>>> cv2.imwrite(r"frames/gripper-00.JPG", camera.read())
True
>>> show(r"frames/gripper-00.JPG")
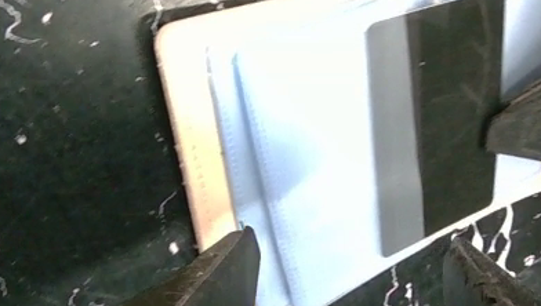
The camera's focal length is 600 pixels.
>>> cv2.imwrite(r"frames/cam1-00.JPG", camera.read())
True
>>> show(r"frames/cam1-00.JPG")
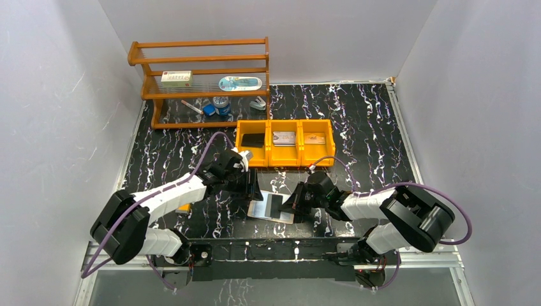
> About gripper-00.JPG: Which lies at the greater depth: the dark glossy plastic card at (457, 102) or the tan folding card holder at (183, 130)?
dark glossy plastic card
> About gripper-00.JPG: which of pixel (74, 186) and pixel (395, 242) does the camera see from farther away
pixel (395, 242)
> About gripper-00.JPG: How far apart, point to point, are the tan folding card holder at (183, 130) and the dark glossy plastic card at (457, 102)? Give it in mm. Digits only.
92
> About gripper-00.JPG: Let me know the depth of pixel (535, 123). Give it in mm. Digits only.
194
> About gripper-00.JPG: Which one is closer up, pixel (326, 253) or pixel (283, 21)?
pixel (283, 21)
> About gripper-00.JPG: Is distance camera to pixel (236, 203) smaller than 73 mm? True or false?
False.
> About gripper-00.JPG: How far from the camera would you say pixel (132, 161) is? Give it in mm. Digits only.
164
